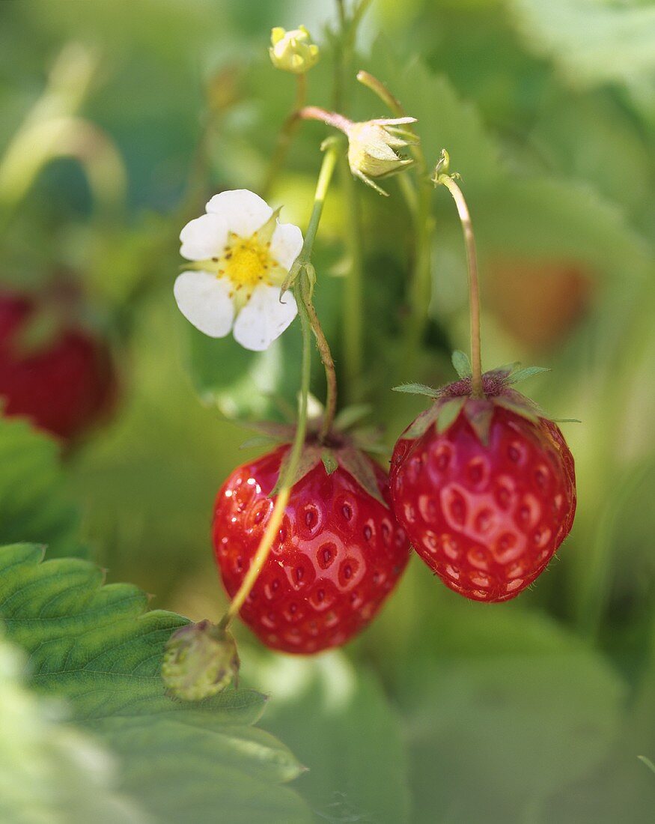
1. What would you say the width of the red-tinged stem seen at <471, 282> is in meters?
0.001 meters
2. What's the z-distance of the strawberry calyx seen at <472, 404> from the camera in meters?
0.161 meters
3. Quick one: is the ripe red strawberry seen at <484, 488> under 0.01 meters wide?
No
